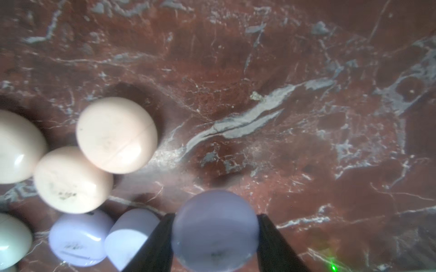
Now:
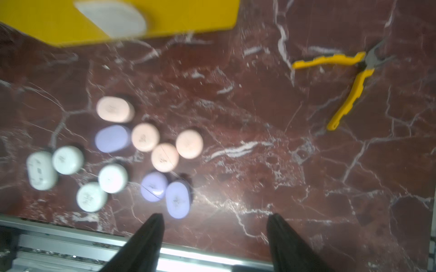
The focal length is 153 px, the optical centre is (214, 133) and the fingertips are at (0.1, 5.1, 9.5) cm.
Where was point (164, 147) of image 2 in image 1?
[53, 164]
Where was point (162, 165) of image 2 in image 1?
[70, 204]
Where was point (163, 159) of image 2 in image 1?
[65, 193]
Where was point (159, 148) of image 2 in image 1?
[41, 168]
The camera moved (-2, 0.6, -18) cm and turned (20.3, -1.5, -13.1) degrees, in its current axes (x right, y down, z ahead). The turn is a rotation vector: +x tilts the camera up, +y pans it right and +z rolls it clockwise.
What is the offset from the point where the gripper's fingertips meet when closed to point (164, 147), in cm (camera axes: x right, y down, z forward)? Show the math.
Match in image 1: (53, 164)
Lens distortion: small
With the camera's turn undone = (53, 164) rotated by (-20.3, 1.5, 13.1) degrees = (37, 182)
Shift in x = 37 - 164 = -127 px
Pixels from centre = 37 - 214 = -177 px
Depth = (focal length * move right - pixels from centre * move ahead) / shift = (153 * (-2) - (-177) * (-18)) / (-127) = (-306 - 3186) / (-127) = -3492 / (-127) = 27.5 cm
Right of the camera = (x - centre x) * depth / focal length = (164 - 214) * 27.5 / 153 = -9.0 cm
Down from the camera = (y - centre y) * depth / focal length = (147 - 133) * 27.5 / 153 = 2.5 cm
Offset = (right, down, depth) - fingertips = (-9.0, 2.5, 27.5) - (0.1, 5.1, 9.5) = (-9.1, -2.6, 18.0) cm
Between the fingers? no
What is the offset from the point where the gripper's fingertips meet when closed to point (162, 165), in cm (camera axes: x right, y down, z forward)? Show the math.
Match in image 1: (70, 204)
Lens distortion: small
With the camera's turn undone = (70, 204) rotated by (-20.3, 1.5, 13.1) degrees = (26, 236)
Shift in x = 26 - 162 = -136 px
Pixels from centre = 26 - 214 = -188 px
Depth = (focal length * move right - pixels from centre * move ahead) / shift = (153 * (-2) - (-188) * (-18)) / (-136) = (-306 - 3384) / (-136) = -3690 / (-136) = 27.1 cm
Right of the camera: about -9.2 cm
Down from the camera: about 5.2 cm
Offset = (right, down, depth) - fingertips = (-9.2, 5.2, 27.1) - (0.1, 5.1, 9.5) = (-9.3, 0.1, 17.6) cm
Between the fingers? no
